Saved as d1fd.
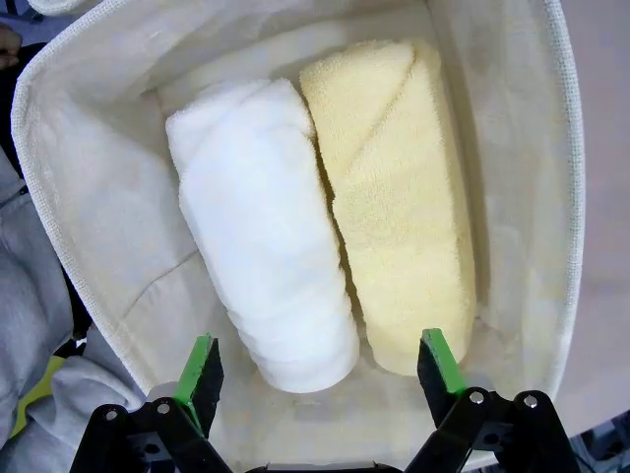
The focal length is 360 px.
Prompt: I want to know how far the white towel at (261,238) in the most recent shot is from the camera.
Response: Approx. 20.1 cm

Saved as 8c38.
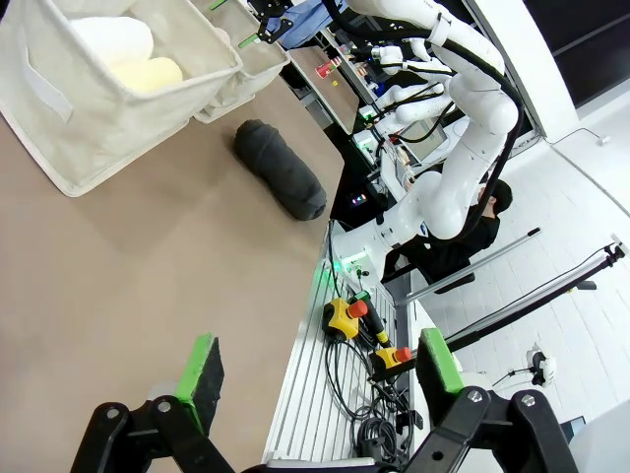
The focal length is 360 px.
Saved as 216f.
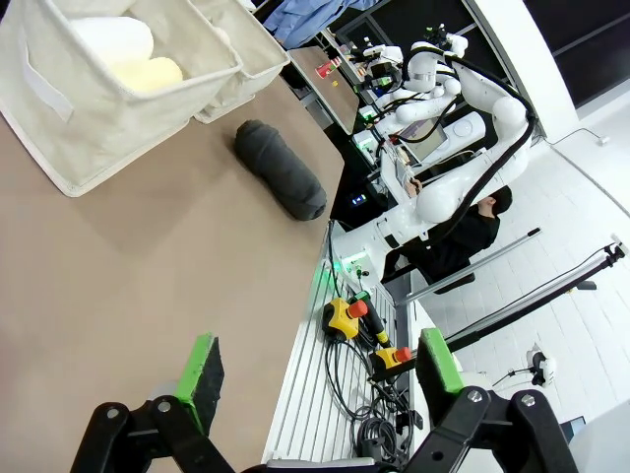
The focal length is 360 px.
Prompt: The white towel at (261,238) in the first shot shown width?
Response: Approx. 8.3 cm

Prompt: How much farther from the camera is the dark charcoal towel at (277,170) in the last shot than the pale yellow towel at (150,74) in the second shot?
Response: 22.4 cm

